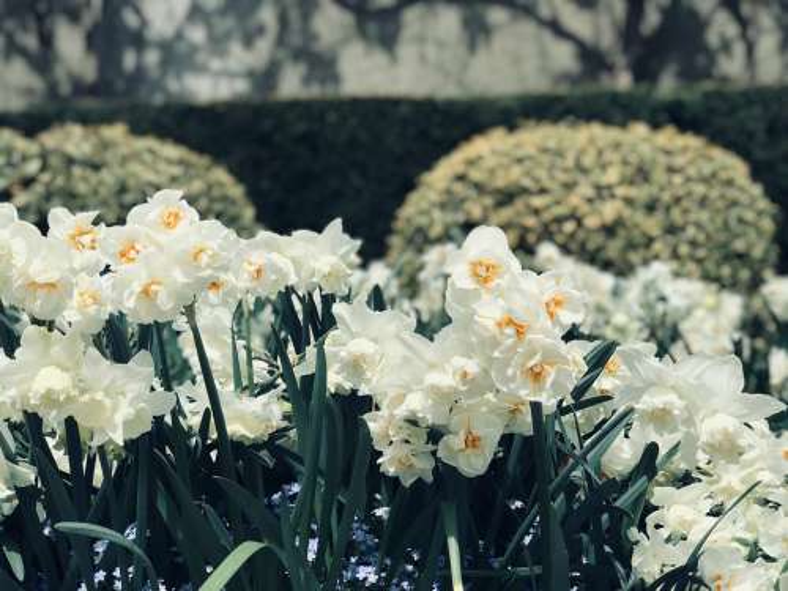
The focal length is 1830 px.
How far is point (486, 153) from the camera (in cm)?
323.7
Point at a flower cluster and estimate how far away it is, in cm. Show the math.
Pixel: (462, 363)
Edges: (367, 423), (576, 290)
Span in pixels = sqrt((576 - 367)^2 + (423 - 290)^2) = 248 px
Actual span ≈ 13.7 cm
Distance = focal length * actual span / span in pixels = 1830 * 13.7 / 248 = 101.1 cm
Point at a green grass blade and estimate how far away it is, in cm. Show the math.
Pixel: (109, 538)
Edges: (55, 524), (155, 569)
Span in pixels = sqrt((155 - 55)^2 + (569 - 524)^2) = 110 px
Actual span ≈ 5.9 cm
Distance = focal length * actual span / span in pixels = 1830 * 5.9 / 110 = 98.2 cm
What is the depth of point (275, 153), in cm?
454.6
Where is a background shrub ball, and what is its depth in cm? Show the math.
Pixel: (598, 199)
Edges: (418, 183), (774, 215)
Span in pixels = sqrt((774 - 418)^2 + (215 - 183)^2) = 357 px
Actual span ≈ 62.1 cm
Distance = focal length * actual span / span in pixels = 1830 * 62.1 / 357 = 318.3 cm
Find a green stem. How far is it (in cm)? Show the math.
Pixel: (213, 399)
Edges: (189, 304), (234, 481)
Span in pixels = sqrt((234 - 189)^2 + (481 - 304)^2) = 183 px
Actual span ≈ 10.9 cm
Distance = focal length * actual span / span in pixels = 1830 * 10.9 / 183 = 109.0 cm
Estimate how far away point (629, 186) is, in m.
3.15
